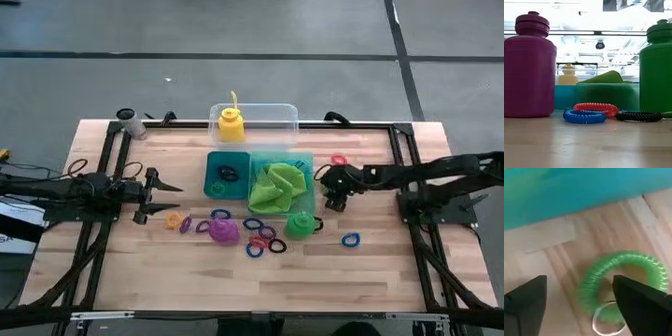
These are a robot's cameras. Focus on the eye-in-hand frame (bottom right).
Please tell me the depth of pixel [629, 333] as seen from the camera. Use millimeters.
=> 114 millimeters
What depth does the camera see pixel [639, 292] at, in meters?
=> 0.080 meters
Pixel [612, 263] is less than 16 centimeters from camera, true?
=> yes
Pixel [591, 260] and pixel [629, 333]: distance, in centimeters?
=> 5.4 centimeters
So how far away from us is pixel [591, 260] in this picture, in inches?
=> 4.6 inches
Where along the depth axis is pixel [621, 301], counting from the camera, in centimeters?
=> 9.8 centimeters
